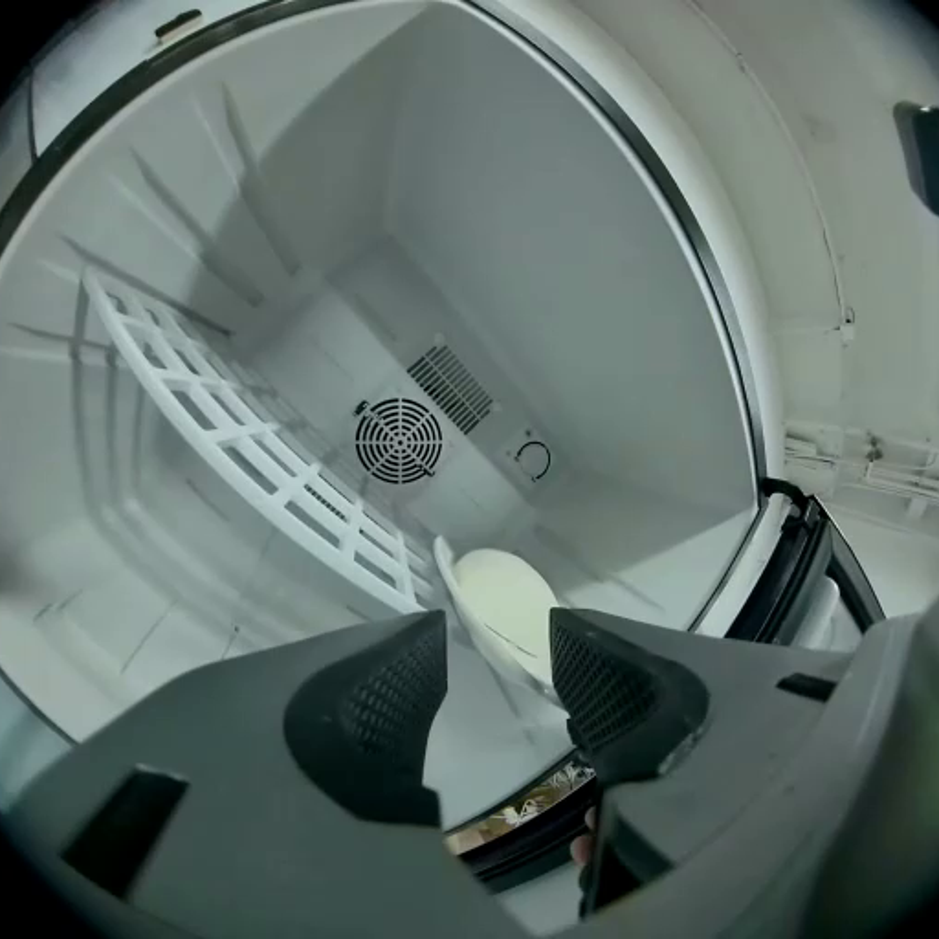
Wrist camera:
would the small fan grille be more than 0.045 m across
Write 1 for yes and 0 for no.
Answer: 1
